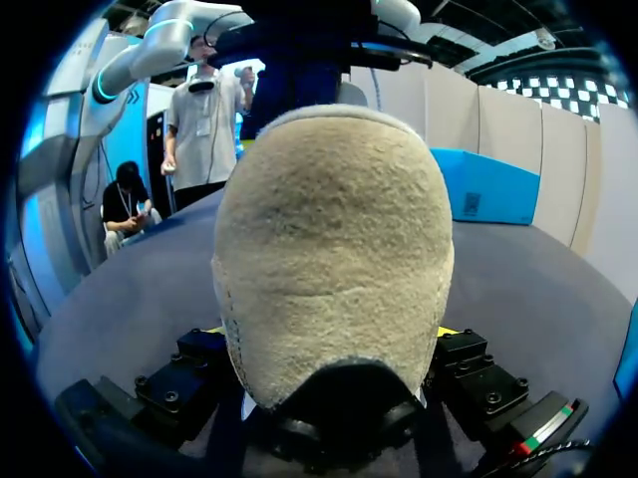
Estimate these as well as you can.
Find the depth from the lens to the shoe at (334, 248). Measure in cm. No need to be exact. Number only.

5

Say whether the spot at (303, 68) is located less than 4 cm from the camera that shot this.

no

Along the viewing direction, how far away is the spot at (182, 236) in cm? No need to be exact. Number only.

29

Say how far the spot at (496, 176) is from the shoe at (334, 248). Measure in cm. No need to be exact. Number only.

46

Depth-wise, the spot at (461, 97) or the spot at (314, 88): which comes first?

spot at (314, 88)

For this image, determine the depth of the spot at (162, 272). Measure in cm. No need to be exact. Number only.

19

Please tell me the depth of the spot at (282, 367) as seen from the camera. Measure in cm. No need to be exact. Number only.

5

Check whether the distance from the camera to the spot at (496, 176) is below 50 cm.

yes

